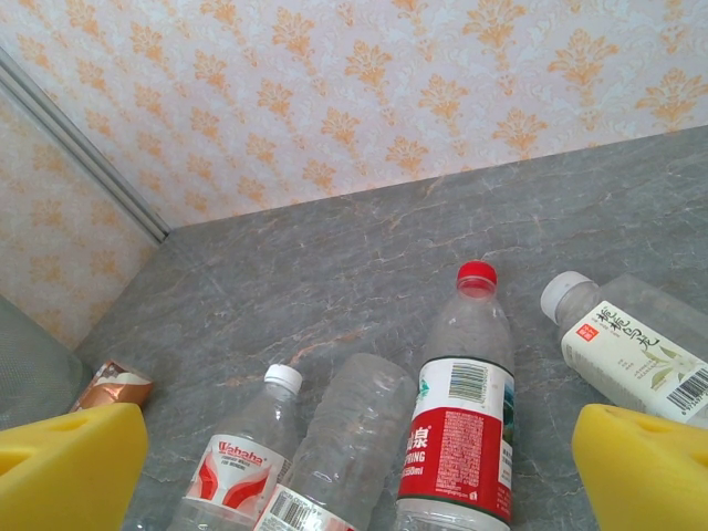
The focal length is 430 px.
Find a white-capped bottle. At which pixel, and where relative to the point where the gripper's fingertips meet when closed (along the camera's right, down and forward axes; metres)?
(246,465), offset (-0.081, 0.110, 0.214)

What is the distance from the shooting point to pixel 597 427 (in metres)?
0.086

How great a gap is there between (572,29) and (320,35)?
261 mm

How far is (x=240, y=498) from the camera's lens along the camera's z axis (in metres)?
0.296

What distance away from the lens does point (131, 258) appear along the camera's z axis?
846mm

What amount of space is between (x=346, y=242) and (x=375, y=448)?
0.303 metres

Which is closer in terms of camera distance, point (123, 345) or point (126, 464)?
point (126, 464)

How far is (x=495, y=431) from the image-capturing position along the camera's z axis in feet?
0.840

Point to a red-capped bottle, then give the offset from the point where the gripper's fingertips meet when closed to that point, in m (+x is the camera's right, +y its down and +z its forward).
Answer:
(465, 408), offset (0.065, 0.055, 0.170)

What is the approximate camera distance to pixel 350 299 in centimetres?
47.1

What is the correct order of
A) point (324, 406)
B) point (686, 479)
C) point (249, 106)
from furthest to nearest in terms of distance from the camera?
point (249, 106)
point (324, 406)
point (686, 479)

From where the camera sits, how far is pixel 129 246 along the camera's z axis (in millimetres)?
848

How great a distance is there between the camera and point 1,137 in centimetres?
68.2

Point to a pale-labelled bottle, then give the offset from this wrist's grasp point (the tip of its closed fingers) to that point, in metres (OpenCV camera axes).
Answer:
[630, 349], offset (0.160, 0.016, 0.159)

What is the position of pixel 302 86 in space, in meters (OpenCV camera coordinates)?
(-0.070, -0.220, 0.543)

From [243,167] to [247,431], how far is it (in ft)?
1.524

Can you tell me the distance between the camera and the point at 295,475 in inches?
10.96

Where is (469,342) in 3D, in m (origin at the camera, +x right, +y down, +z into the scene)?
(0.076, 0.055, 0.295)

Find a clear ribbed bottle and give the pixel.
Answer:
(345, 437)

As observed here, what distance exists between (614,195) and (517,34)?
0.599ft

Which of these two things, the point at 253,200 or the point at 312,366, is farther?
the point at 253,200
